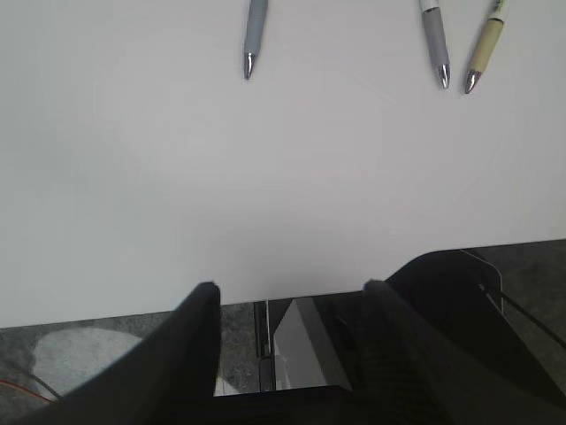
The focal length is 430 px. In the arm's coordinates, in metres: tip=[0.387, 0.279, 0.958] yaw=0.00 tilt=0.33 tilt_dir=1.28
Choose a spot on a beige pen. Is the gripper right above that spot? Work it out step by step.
Beige pen: pixel (492, 30)
Spot straight below the gripper: (262, 227)
Error right in the image: about 0.163 m
Error up in the image: about 0.142 m
Image right, in the arm's axes = (cos(yaw), sin(yaw)) = (cos(0.00), sin(0.00)) = (1.000, 0.000)
Image up, in the arm's axes = (-sin(yaw), cos(yaw)) = (0.000, 1.000)
Move = error right * image right + error up * image up = 0.163 * (1.000, 0.000) + 0.142 * (0.000, 1.000) = (0.163, 0.142) m
New position = tip + move = (0.387, 0.279) + (0.163, 0.142) = (0.550, 0.421) m
Distance to move = sqrt(0.163^2 + 0.142^2) = 0.216 m
Lined up (within 0.02 m)? 0.216 >= 0.02, so no
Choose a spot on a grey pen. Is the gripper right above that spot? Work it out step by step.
Grey pen: pixel (254, 26)
Spot straight below the gripper: (262, 227)
Error right in the image: about -0.006 m
Error up in the image: about 0.139 m
Image right, in the arm's axes = (cos(yaw), sin(yaw)) = (cos(0.00), sin(0.00)) = (1.000, 0.000)
Image up, in the arm's axes = (-sin(yaw), cos(yaw)) = (0.000, 1.000)
Move = error right * image right + error up * image up = -0.006 * (1.000, 0.000) + 0.139 * (0.000, 1.000) = (-0.006, 0.139) m
New position = tip + move = (0.387, 0.279) + (-0.006, 0.139) = (0.381, 0.418) m
Distance to move = sqrt((-0.006)^2 + 0.139^2) = 0.139 m
Lined up (within 0.02 m)? 0.139 >= 0.02, so no
